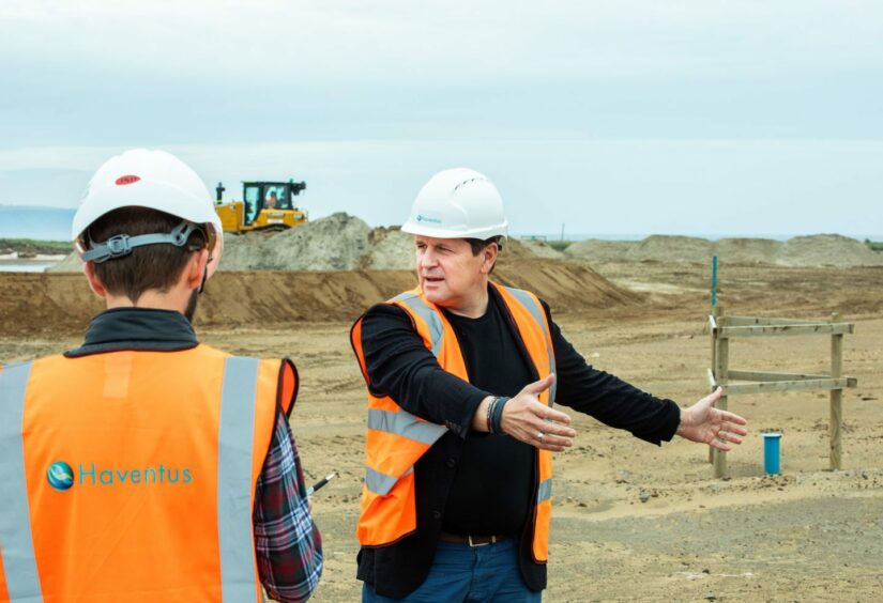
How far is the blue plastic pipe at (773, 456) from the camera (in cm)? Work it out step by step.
Endpoints: (772, 431), (772, 475)
Actual size ≈ 38.9 cm
Size in the image = 475 − 431 = 44 px
Focal length ≈ 1130 px
Depth = focal length × actual size ÷ size in the image = 1130 × 38.9 ÷ 44 = 999.0 cm
